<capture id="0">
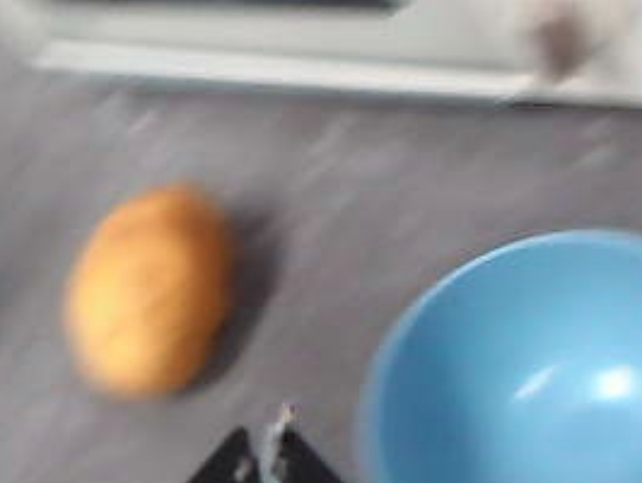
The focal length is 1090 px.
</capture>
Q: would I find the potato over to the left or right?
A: Left
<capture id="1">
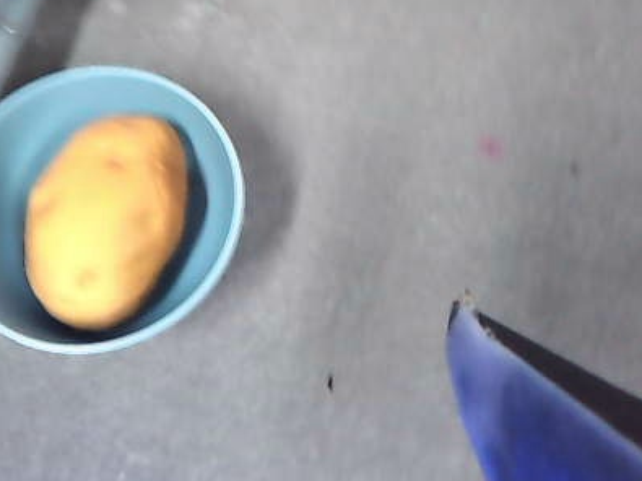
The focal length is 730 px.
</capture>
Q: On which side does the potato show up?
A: Left
